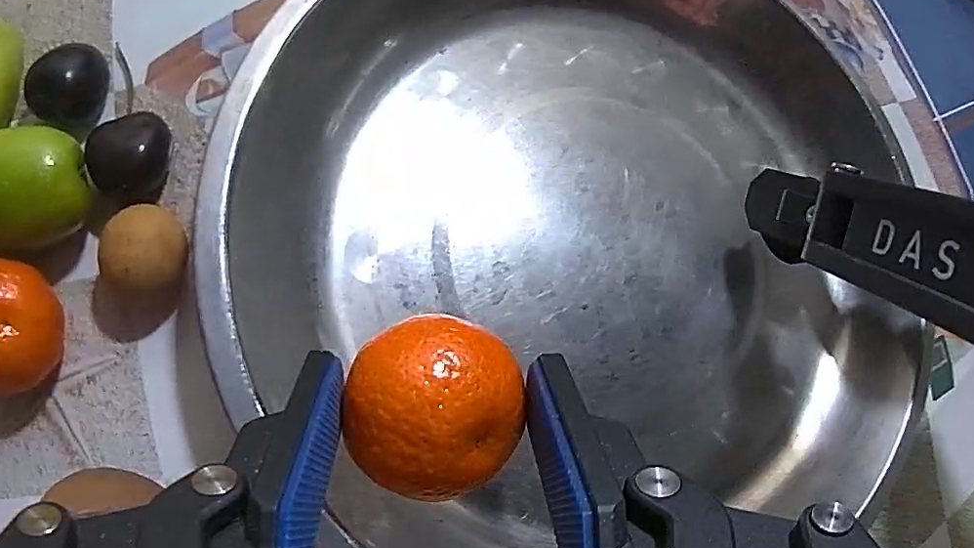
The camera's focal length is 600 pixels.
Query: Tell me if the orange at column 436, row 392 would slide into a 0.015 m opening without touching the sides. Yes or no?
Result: No
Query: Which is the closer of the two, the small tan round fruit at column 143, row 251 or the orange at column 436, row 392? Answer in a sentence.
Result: Of the small tan round fruit at column 143, row 251 and the orange at column 436, row 392, the lower depth value goes to the orange.
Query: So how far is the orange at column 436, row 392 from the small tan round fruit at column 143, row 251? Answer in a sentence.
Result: From the orange at column 436, row 392 to the small tan round fruit at column 143, row 251 it is 8.5 cm.
